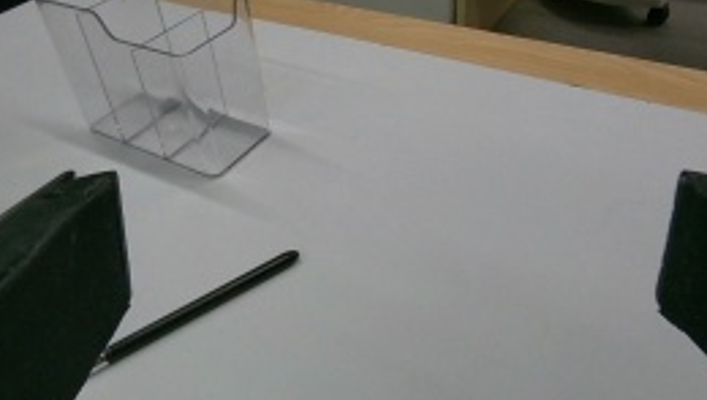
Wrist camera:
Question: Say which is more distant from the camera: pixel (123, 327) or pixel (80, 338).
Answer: Pixel (123, 327)

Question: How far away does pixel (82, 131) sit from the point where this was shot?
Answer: 41.4 cm

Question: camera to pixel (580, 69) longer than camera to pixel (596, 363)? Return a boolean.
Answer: True

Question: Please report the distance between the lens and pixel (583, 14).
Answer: 184.6 cm

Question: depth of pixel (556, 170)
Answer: 34.8 cm

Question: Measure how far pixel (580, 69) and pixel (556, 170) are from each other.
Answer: 16.1 cm

